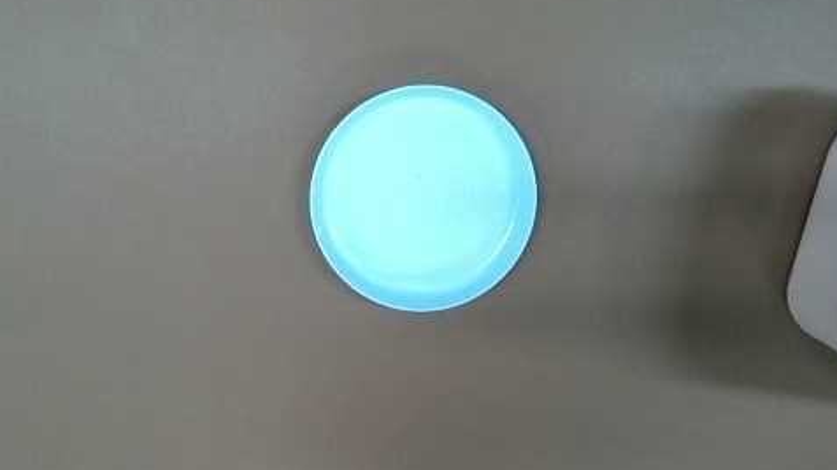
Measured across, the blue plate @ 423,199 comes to 0.19 m.
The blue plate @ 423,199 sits 0.57 m from the camera.
